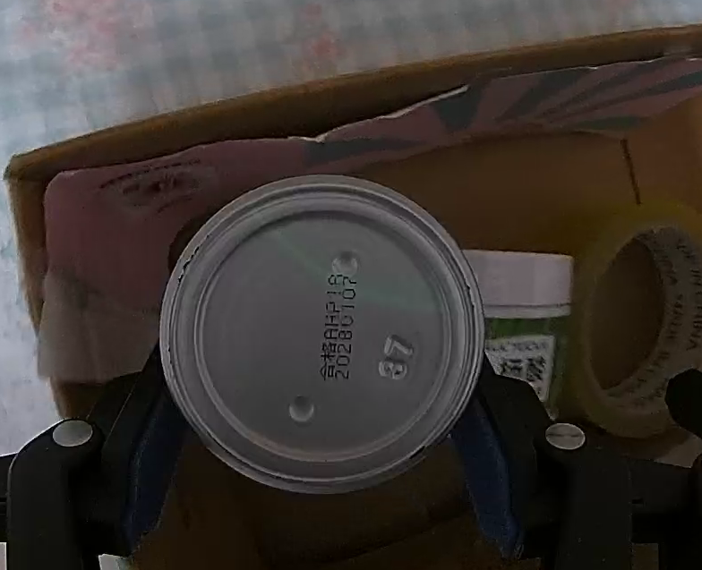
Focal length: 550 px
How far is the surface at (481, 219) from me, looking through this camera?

0.213 m

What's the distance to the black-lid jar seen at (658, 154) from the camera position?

Black-lid jar not visible

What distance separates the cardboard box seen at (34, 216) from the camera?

0.101 m

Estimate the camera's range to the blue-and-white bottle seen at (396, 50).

Not in this picture

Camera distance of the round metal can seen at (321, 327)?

0.087 m

